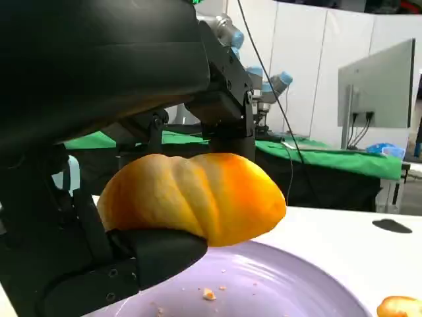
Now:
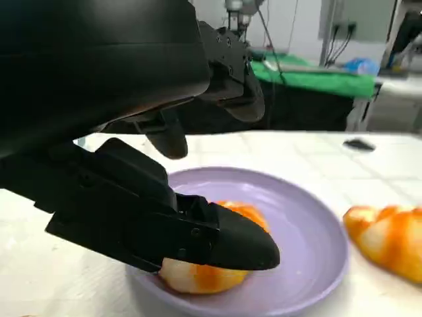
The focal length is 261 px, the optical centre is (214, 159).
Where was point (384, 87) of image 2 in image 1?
[412, 172]
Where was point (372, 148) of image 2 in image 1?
[409, 230]
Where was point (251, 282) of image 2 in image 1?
out of view
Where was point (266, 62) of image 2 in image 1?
[284, 142]
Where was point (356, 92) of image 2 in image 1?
[382, 172]
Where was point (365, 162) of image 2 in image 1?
[401, 246]
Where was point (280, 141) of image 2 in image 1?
[297, 217]
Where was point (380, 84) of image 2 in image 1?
[407, 166]
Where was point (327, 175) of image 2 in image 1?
[353, 256]
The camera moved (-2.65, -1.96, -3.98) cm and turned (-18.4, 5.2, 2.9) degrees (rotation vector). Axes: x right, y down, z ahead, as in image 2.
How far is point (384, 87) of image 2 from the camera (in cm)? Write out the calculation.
Match in image 1: (412, 172)
Lens distortion: small
Without the rotation = (412, 172) rotated by (18.4, -5.2, -2.9) degrees = (382, 79)
Parallax in y = 79 - 87 = -8 px, too small to triangulate
Estimated depth: about 92.5 cm
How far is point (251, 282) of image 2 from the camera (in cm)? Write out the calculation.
Match in image 1: out of view, so can't triangulate
Estimated depth: about 19.9 cm
